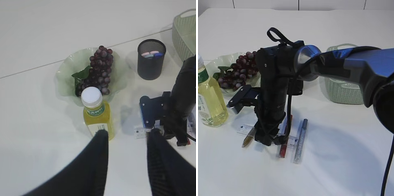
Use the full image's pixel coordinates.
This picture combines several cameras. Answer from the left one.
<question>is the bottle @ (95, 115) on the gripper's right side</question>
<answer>no</answer>
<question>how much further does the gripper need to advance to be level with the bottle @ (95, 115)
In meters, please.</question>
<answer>0.283 m</answer>
